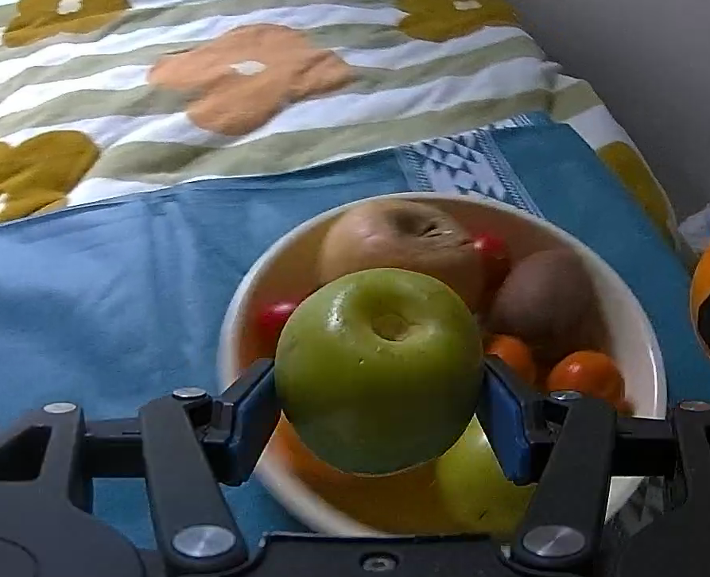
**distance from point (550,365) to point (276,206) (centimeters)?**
18.9 cm

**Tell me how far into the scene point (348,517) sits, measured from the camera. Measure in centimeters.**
20.9 cm

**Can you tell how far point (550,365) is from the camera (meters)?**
0.261 m

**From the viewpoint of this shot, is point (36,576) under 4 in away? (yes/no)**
yes

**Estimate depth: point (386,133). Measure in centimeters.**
72.9 cm

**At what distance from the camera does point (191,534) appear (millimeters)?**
67 mm

